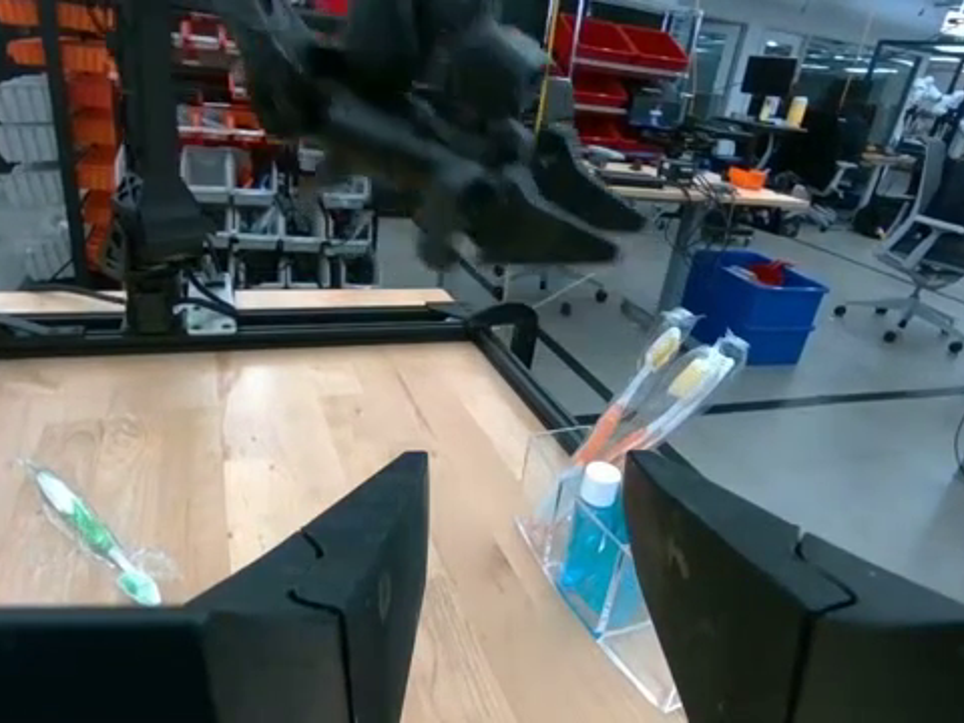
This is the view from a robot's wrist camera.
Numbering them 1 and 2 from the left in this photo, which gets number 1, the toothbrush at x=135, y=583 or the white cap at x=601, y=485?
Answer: The toothbrush
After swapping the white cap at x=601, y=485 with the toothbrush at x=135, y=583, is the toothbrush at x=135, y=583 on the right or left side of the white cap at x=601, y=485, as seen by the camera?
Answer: Right
